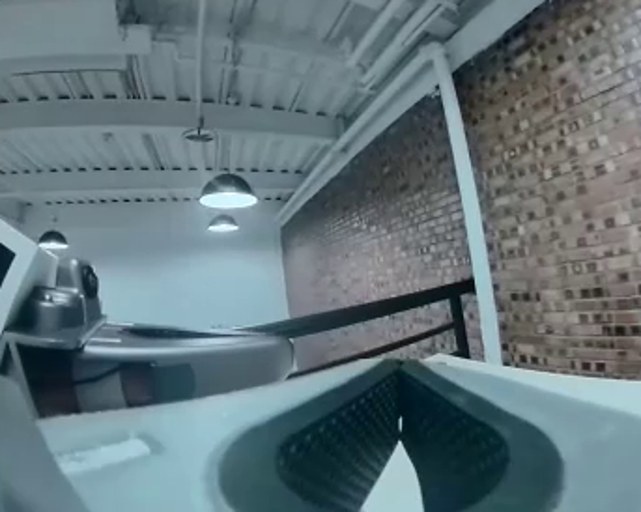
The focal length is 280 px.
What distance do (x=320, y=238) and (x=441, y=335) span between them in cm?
250.5

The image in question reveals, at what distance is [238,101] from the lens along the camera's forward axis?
270.2 centimetres

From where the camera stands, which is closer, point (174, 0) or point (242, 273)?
point (174, 0)

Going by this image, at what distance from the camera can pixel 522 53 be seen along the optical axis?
99.8 cm

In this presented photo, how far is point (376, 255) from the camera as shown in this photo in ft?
8.71

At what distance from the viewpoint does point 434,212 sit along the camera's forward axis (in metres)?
1.84

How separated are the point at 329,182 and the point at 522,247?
8.984 feet

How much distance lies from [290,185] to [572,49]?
4467 millimetres

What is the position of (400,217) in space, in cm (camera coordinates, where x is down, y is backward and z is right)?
(-30.9, -223.0, 64.7)

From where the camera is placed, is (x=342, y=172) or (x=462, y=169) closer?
(x=462, y=169)

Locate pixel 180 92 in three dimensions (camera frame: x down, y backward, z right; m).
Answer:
(-1.495, -2.475, -1.429)

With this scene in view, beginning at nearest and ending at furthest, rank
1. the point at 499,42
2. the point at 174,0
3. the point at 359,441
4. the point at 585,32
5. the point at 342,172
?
the point at 359,441 → the point at 585,32 → the point at 499,42 → the point at 174,0 → the point at 342,172

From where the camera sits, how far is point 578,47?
71.5 centimetres

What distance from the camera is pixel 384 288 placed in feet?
8.49

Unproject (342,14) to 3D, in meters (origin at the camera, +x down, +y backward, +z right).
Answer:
(-1.719, -1.626, 0.056)

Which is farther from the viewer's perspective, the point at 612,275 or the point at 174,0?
the point at 174,0

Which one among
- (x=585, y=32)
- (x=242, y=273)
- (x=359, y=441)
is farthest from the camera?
(x=242, y=273)

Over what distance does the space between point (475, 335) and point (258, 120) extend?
9.159 ft

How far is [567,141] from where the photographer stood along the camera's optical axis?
2.917 ft

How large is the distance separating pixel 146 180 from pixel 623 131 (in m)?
5.22

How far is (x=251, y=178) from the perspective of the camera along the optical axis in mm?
4676

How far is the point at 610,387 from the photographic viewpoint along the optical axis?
15.92 inches

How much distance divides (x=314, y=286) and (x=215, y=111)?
2.83m
